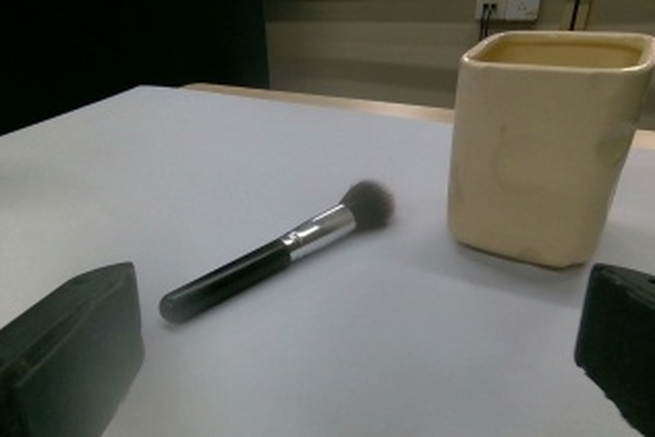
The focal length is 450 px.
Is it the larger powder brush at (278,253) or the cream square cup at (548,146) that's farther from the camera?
My answer is the larger powder brush.
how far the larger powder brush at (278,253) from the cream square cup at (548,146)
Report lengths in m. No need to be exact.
Best guess: 0.15 m.
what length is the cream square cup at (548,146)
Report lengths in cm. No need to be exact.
About 13 cm, I think.
